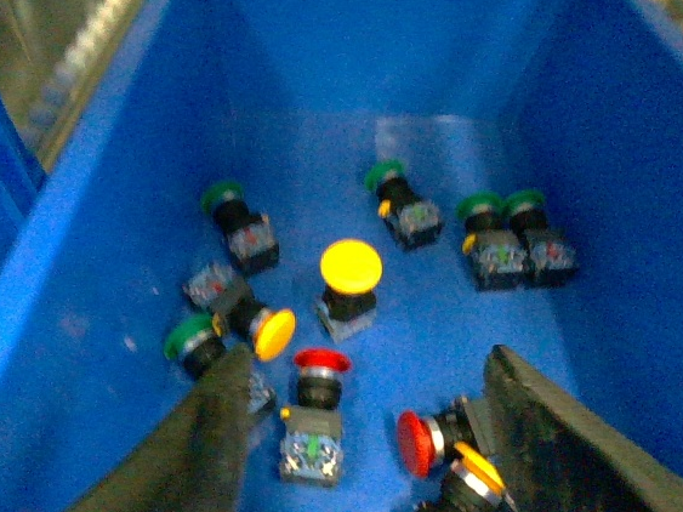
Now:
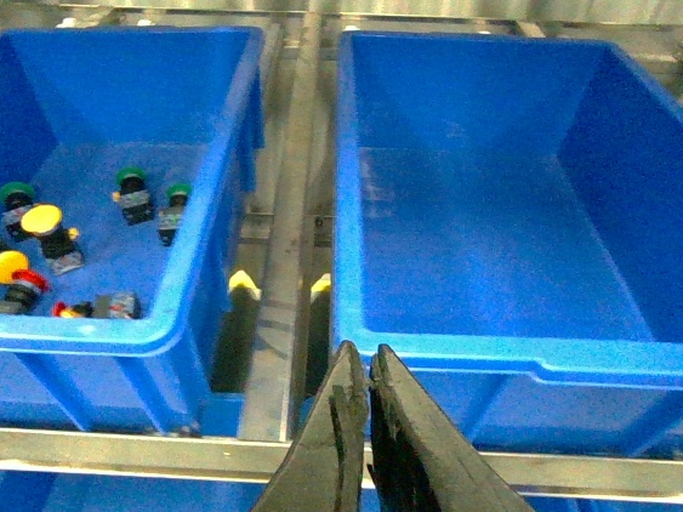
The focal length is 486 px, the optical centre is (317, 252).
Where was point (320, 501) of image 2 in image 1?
on the gripper
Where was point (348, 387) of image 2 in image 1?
on the gripper
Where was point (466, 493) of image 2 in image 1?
on the gripper
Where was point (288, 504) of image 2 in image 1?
on the gripper
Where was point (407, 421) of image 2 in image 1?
on the gripper
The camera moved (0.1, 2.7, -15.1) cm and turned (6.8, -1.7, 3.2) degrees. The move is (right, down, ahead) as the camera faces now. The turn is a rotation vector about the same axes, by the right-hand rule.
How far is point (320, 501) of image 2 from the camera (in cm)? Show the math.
Same point in image 1: it moves with the camera, so can't triangulate
Estimated depth ≈ 6.0 cm
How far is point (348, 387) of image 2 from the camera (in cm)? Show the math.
Same point in image 1: it moves with the camera, so can't triangulate
Estimated depth ≈ 8.2 cm
